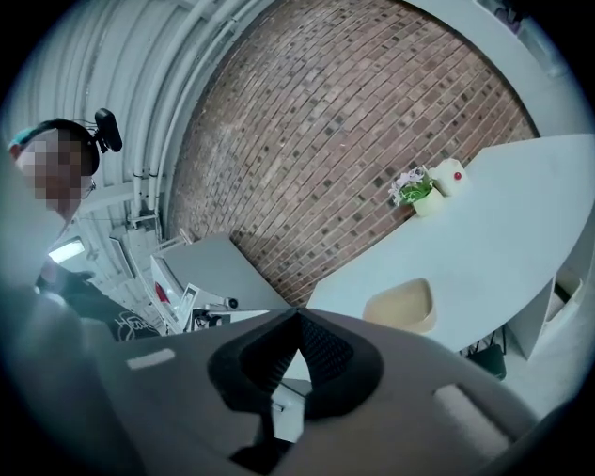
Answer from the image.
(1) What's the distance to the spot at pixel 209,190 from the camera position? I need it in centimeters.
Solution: 103.4
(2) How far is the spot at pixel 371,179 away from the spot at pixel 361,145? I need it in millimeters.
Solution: 166
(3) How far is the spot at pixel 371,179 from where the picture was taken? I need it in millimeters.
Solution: 596
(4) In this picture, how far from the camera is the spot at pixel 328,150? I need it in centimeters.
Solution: 62.6
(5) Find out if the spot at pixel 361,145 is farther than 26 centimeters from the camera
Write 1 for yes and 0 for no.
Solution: 1
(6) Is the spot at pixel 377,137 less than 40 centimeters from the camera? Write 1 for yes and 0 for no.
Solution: 0
